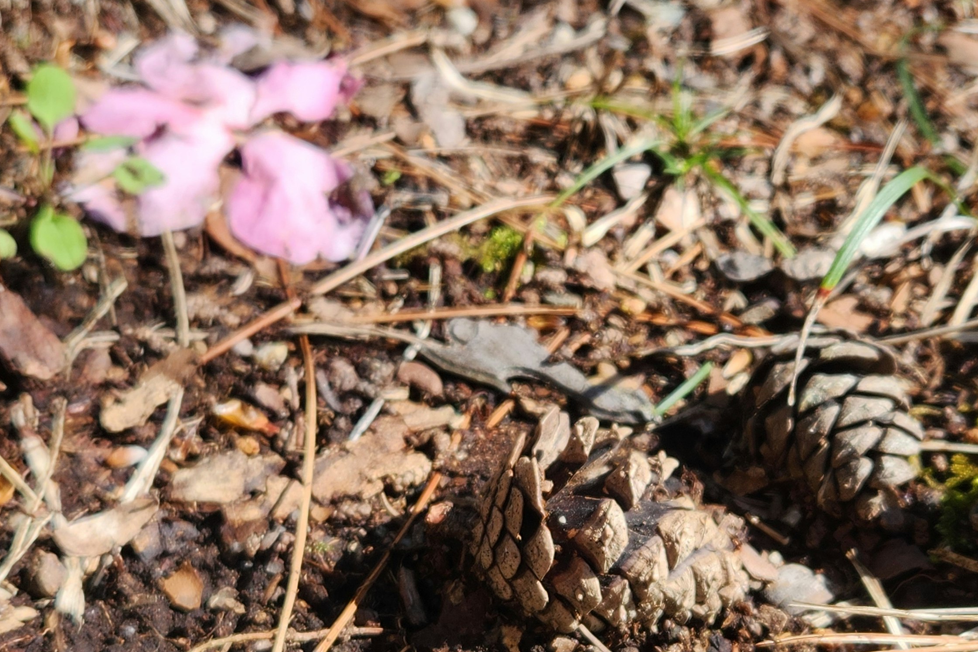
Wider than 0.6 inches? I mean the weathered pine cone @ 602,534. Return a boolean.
True
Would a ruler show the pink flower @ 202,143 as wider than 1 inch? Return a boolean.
True
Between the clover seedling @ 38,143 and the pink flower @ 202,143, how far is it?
1.3 inches.
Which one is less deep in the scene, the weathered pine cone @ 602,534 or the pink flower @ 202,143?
The weathered pine cone.
